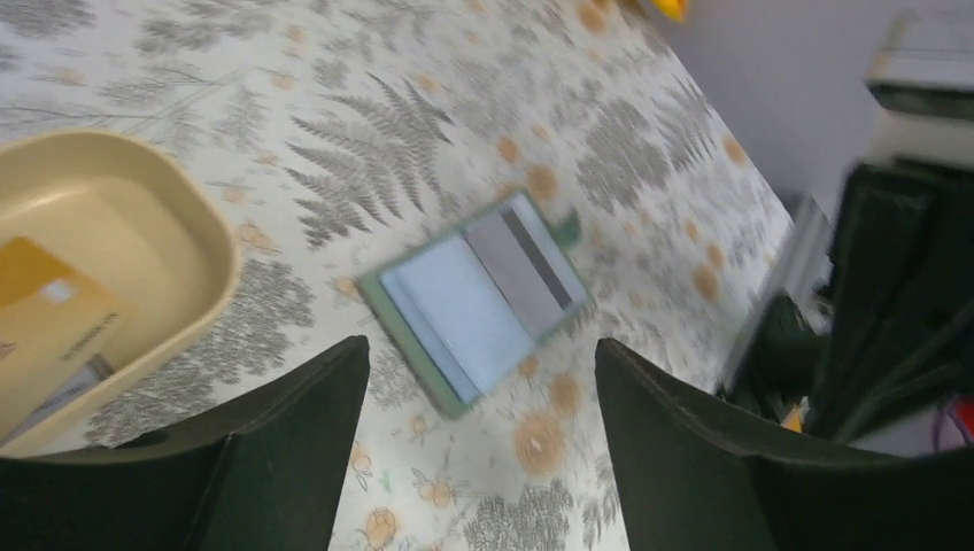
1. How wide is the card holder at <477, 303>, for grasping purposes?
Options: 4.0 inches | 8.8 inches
4.0 inches
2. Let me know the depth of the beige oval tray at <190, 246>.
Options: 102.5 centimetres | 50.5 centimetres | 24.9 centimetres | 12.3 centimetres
24.9 centimetres
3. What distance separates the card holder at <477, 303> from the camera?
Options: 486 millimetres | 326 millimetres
326 millimetres
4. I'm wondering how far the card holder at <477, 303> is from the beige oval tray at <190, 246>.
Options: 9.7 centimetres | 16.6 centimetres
16.6 centimetres
